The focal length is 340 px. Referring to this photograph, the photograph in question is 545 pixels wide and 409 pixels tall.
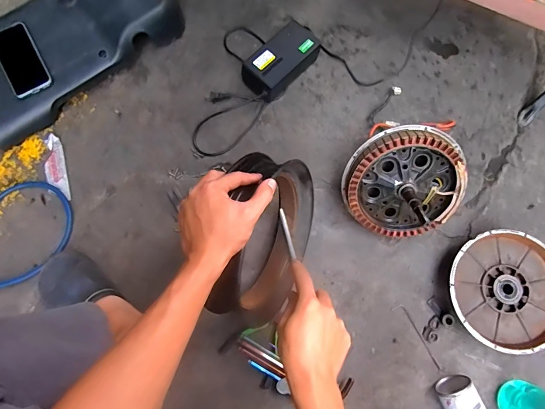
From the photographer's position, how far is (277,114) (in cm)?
74.6

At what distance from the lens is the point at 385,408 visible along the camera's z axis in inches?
25.03

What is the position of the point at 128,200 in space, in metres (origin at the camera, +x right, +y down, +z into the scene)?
(-0.297, -0.009, 0.699)

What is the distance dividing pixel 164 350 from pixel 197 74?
0.608m

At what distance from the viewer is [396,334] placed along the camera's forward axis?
2.172 ft

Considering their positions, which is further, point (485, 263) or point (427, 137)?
point (485, 263)

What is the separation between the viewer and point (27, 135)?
2.352 feet

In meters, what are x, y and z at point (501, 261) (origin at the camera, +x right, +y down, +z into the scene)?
(0.441, 0.111, 0.656)

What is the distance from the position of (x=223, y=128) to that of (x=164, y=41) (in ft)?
0.754

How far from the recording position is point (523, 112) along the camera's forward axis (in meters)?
0.744

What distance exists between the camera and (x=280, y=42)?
0.699 metres

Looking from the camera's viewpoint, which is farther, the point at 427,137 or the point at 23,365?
the point at 427,137

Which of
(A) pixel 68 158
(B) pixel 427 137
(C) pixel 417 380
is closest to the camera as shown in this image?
(B) pixel 427 137

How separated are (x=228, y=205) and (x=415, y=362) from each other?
0.511 meters

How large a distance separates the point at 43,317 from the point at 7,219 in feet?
1.283

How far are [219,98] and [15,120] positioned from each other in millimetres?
416

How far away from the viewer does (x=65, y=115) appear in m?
0.732

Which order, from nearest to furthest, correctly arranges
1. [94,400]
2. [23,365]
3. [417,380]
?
[94,400] → [23,365] → [417,380]

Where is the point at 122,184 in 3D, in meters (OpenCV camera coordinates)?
(-0.312, -0.042, 0.708)

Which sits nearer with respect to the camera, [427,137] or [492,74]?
[427,137]

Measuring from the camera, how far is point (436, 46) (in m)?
0.768

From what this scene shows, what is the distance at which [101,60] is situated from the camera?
716 mm

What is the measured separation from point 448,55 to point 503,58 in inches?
4.87
